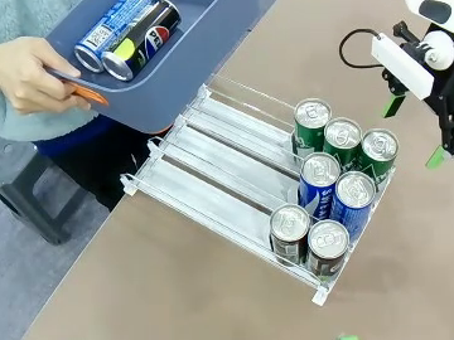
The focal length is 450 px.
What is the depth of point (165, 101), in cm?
54.1
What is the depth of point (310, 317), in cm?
63.7
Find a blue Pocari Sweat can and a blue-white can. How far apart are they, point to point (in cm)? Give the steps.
Blue Pocari Sweat can: pixel (319, 169), depth ≈ 57.5 cm
Blue-white can: pixel (356, 190), depth ≈ 55.4 cm
Gap across the image ≈ 5.1 cm
Depth gap = 57.5 - 55.4 = 2.1 cm
Straight-line distance = √(gap across the image² + depth gap²) = √(5.1² + 2.1²) = 5.5 cm
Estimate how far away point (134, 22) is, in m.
0.560
